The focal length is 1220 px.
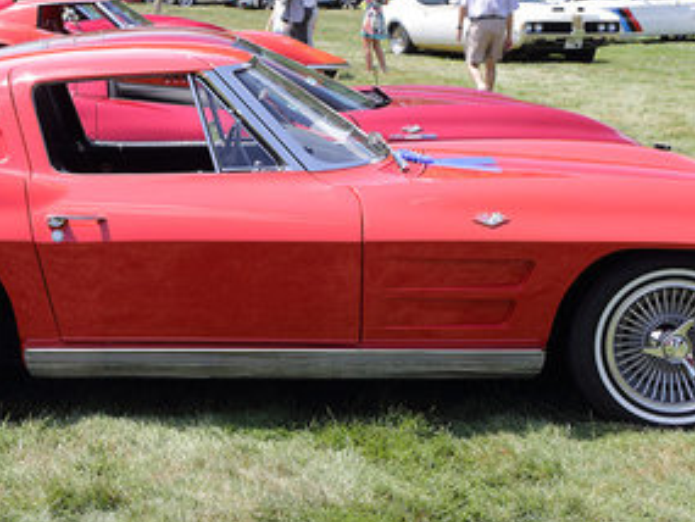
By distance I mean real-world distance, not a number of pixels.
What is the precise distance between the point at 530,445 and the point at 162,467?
50.8 inches

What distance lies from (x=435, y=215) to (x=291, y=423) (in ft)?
3.10

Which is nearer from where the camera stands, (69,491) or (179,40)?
(69,491)

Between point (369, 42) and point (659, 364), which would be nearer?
point (659, 364)

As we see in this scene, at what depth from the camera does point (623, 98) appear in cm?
1479

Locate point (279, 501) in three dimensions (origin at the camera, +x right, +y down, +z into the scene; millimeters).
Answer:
(-219, 759, 3923)

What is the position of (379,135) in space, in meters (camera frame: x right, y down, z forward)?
(0.14, -0.54, 5.28)

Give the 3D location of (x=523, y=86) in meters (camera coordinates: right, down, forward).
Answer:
(2.27, -2.26, 16.00)

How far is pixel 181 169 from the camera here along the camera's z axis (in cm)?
467

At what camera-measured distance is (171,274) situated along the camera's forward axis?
4325mm

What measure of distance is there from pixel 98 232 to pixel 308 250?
0.75 metres

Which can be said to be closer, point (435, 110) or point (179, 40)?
point (179, 40)

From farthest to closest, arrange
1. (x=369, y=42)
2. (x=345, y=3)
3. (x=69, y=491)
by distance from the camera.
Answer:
(x=345, y=3), (x=369, y=42), (x=69, y=491)

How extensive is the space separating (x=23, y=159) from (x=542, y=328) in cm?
198

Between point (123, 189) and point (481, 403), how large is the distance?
1609mm

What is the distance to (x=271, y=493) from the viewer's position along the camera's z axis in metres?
3.98

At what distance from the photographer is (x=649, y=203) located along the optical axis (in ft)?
14.7

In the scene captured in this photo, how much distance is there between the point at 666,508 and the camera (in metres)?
3.96

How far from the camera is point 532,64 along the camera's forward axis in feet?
63.7

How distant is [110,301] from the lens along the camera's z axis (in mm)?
4350

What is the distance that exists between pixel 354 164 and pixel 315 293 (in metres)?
0.55

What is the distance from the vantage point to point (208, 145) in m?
4.56

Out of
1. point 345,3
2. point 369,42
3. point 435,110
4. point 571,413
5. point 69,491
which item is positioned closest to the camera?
point 69,491
